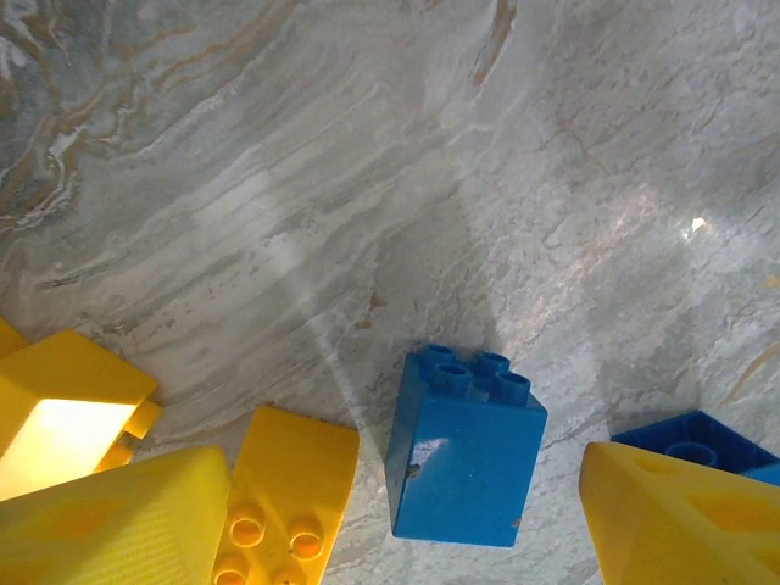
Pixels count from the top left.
**Which of the orange lego at (x=71, y=396) or the blue lego at (x=469, y=421) does not have the other one to its left, from the camera's view?**
the orange lego

**If a laser pointer held at the yellow brick at (x=294, y=475) put its dot on the blue lego at (x=469, y=421), in which direction across the image was it shining, right or left?**
right

**A cursor meant for the orange lego at (x=71, y=396) was placed on the yellow brick at (x=294, y=475) by mistake. Which direction, as seen in this photo, corrects it: right or left?**
left

